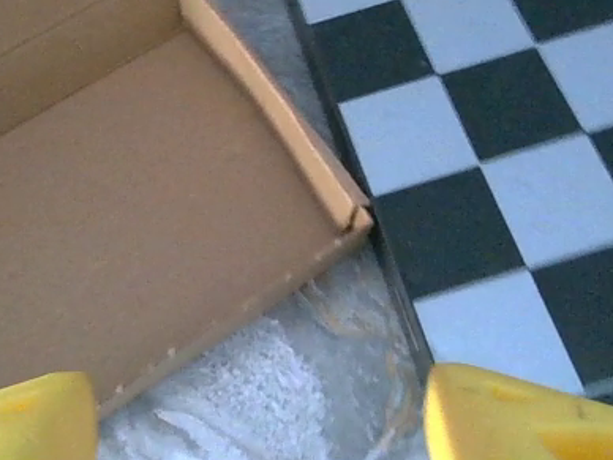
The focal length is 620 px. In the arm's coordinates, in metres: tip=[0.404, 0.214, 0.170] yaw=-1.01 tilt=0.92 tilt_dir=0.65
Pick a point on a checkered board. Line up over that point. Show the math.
Checkered board: pixel (534, 41)
Going straight down, the gripper lands at: (314, 447)
Offset right in the picture ≈ 0.096 m
Offset up in the picture ≈ 0.138 m
Picture right, in the arm's axes = (cos(yaw), sin(yaw)) = (cos(-1.01), sin(-1.01)) = (0.532, -0.847)
Picture up, in the arm's axes = (-sin(yaw), cos(yaw)) = (0.847, 0.532)
Move = offset right × picture right + offset up × picture up = 0.096 × (0.532, -0.847) + 0.138 × (0.847, 0.532) = (0.168, -0.008) m
New position = tip + move = (0.404, 0.214) + (0.168, -0.008) = (0.572, 0.206) m
Distance to move = √(0.168² + (-0.008)²) = 0.168 m
Lined up before the move (within 0.02 m)? 0.168 ≥ 0.02, so no
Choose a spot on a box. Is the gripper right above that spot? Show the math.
Box: pixel (26, 165)
Going straight down, the gripper lands at: (314, 447)
Offset right in the picture ≈ -0.125 m
Offset up in the picture ≈ 0.121 m
Picture right, in the arm's axes = (cos(yaw), sin(yaw)) = (cos(-1.01), sin(-1.01)) = (0.532, -0.847)
Picture up, in the arm's axes = (-sin(yaw), cos(yaw)) = (0.847, 0.532)
Move = offset right × picture right + offset up × picture up = -0.125 × (0.532, -0.847) + 0.121 × (0.847, 0.532) = (0.036, 0.170) m
New position = tip + move = (0.404, 0.214) + (0.036, 0.170) = (0.440, 0.384) m
Distance to move = √(0.036² + 0.170²) = 0.174 m
Lined up (within 0.02 m)? 0.174 ≥ 0.02, so no
